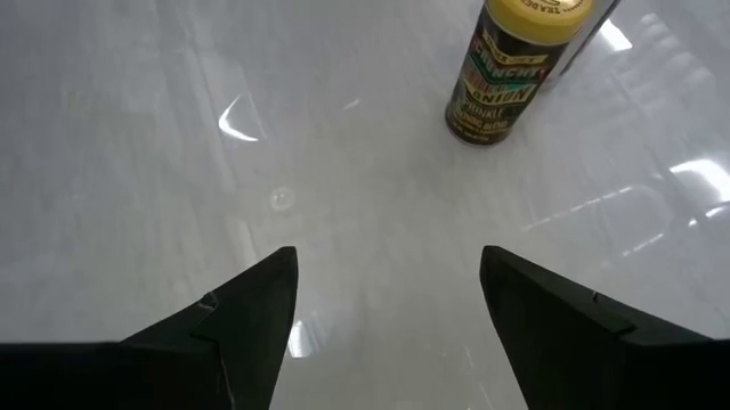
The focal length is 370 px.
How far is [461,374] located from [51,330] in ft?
0.79

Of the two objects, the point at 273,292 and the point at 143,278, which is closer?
the point at 273,292

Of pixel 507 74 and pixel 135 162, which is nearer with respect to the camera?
pixel 507 74

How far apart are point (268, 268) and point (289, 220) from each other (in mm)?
157

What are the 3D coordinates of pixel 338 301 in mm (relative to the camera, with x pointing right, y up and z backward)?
(-16, -59, -224)

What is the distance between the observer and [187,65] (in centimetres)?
28.8

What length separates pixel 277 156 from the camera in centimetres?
26.0

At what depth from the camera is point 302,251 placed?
9.29 inches

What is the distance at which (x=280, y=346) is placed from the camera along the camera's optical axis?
0.09 m

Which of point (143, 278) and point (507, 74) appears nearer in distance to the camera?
point (507, 74)

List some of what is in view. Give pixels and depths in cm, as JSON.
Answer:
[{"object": "yellow-lidded jar", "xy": [513, 68], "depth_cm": 19.3}]

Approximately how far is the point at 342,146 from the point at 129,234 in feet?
0.50

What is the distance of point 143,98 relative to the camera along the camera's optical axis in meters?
0.28

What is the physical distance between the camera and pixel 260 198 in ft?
0.82

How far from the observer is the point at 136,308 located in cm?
22.1

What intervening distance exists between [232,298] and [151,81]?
27.7 cm

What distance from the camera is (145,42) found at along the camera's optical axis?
29.6 centimetres

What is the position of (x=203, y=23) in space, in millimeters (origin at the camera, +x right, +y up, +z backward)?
(-134, 151, -304)
